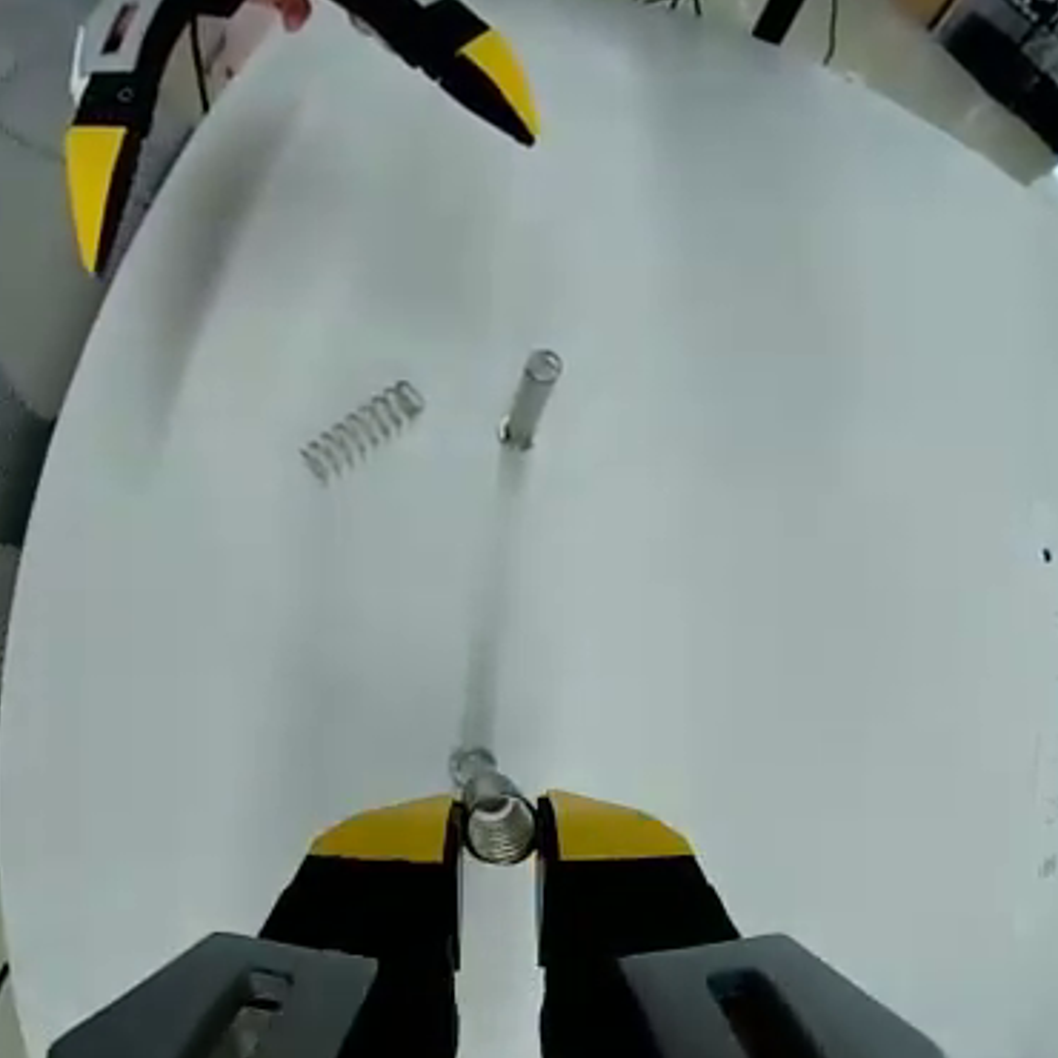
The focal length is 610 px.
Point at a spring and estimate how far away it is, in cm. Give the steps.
Pixel: (401, 404)
Edge pixels: (309, 470), (418, 392)
Apparent span = sqrt((418 - 309)^2 + (470 - 392)^2) = 134 px
Physical span: about 5.4 cm
Depth = focal length * physical span / apparent span = 610 * 5.4 / 134 = 24.6 cm
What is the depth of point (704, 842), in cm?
21.0
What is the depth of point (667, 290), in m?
0.275
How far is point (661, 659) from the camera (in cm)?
22.7
